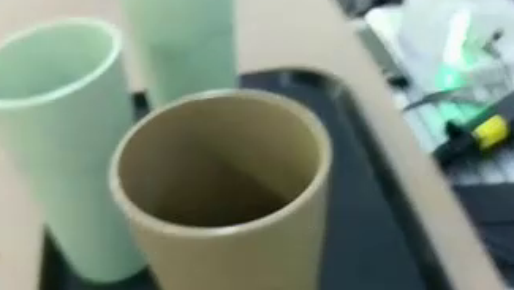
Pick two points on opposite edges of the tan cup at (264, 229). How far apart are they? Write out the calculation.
Physical size ~ 7.8 cm
Edge pixels: (156, 284), (326, 199)
Size in pixels = sqrt((326 - 156)**2 + (284 - 199)**2) = 190 px
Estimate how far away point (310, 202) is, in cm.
20.8
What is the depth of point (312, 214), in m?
0.215
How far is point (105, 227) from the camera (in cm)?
34.2
